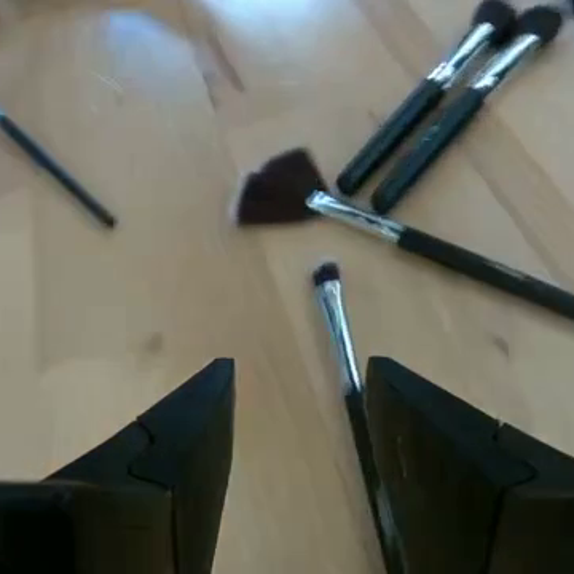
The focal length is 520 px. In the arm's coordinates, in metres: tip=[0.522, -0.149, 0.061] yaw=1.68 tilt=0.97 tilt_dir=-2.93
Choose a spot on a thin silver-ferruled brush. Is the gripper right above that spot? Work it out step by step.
Thin silver-ferruled brush: pixel (342, 345)
Going straight down, the gripper lands at: (322, 473)
Error right in the image ≈ 0.011 m
Error up in the image ≈ 0.043 m
Image right, in the arm's axes = (cos(yaw), sin(yaw)) = (cos(1.68), sin(1.68)) = (-0.109, 0.994)
Image up, in the arm's axes = (-sin(yaw), cos(yaw)) = (-0.994, -0.109)
Move = error right × image right + error up × image up = 0.011 × (-0.109, 0.994) + 0.043 × (-0.994, -0.109) = (-0.044, 0.006) m
Goal = tip + move = (0.522, -0.149) + (-0.044, 0.006) = (0.478, -0.143) m
Distance to move = √((-0.044)² + 0.006²) = 0.044 m
Lined up (within 0.02 m)? 0.044 ≥ 0.02, so no
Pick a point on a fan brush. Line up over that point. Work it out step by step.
Fan brush: pixel (292, 190)
Going straight down, the gripper lands at: (322, 473)
Error right in the image ≈ -0.004 m
Error up in the image ≈ 0.119 m
Image right, in the arm's axes = (cos(yaw), sin(yaw)) = (cos(1.68), sin(1.68)) = (-0.109, 0.994)
Image up, in the arm's axes = (-sin(yaw), cos(yaw)) = (-0.994, -0.109)
Move = error right × image right + error up × image up = -0.004 × (-0.109, 0.994) + 0.119 × (-0.994, -0.109) = (-0.118, -0.017) m
Goal = tip + move = (0.522, -0.149) + (-0.118, -0.017) = (0.404, -0.166) m
Distance to move = √((-0.118)² + (-0.017)²) = 0.119 m
Lined up to begin with (within 0.02 m)? 0.119 ≥ 0.02, so no
